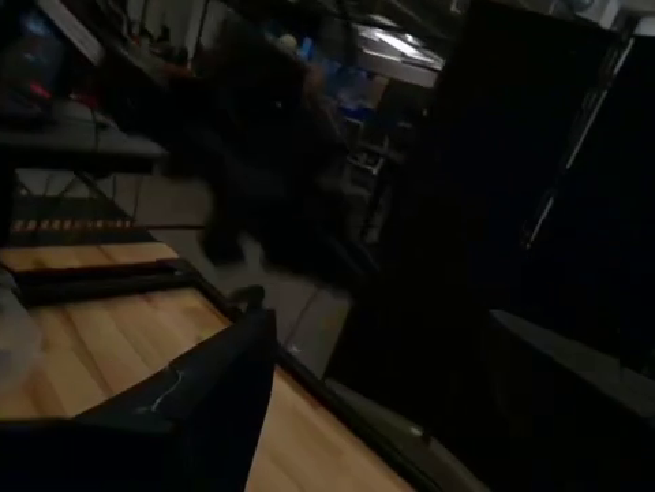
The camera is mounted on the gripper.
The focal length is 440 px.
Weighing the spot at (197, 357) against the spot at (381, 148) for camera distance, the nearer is the spot at (197, 357).
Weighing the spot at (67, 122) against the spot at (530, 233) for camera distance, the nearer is the spot at (67, 122).
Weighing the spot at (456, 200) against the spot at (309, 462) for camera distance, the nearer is the spot at (309, 462).
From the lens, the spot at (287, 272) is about 0.317 m away.
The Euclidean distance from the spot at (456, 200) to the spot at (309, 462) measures 1.352 m.
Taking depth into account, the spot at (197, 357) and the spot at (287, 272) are 0.241 m apart.
